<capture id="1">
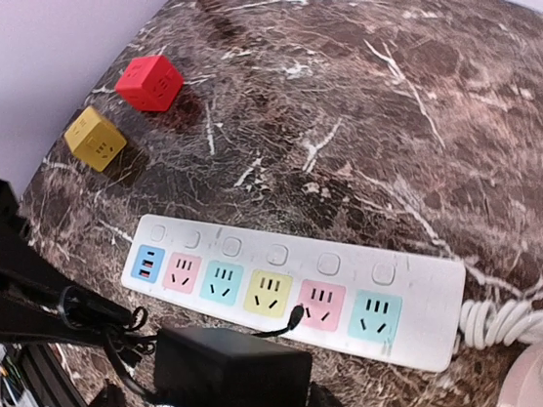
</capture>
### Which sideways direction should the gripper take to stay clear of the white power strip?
Left.

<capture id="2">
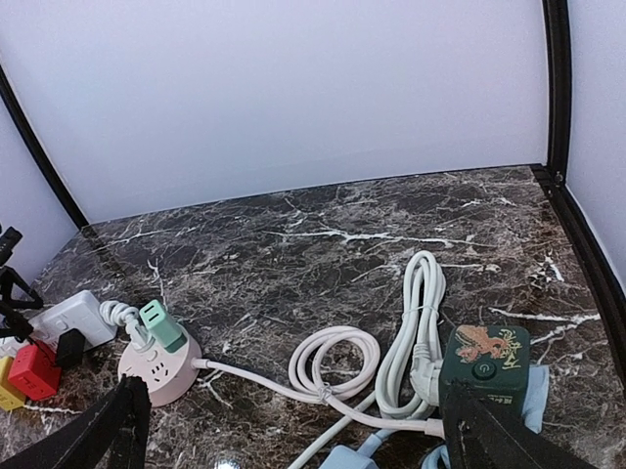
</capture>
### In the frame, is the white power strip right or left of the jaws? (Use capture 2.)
Left.

